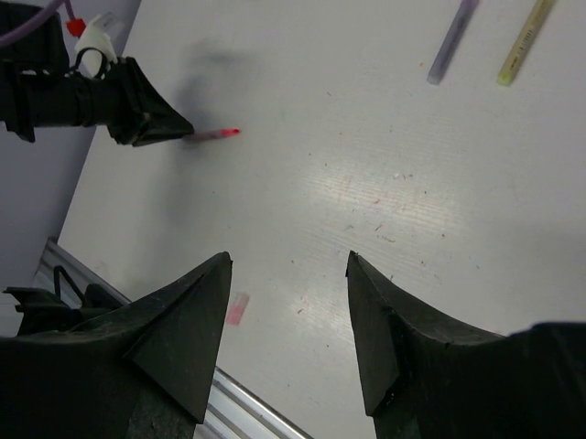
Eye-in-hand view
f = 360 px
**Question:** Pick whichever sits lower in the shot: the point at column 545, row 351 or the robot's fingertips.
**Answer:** the point at column 545, row 351

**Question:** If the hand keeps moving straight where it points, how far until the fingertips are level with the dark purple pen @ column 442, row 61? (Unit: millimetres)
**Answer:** 272

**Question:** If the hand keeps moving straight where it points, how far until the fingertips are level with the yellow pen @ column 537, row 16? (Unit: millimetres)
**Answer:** 264

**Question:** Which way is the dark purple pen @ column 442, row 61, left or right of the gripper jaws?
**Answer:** right

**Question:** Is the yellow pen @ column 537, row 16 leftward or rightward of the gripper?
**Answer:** right

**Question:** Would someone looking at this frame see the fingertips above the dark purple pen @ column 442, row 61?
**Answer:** no

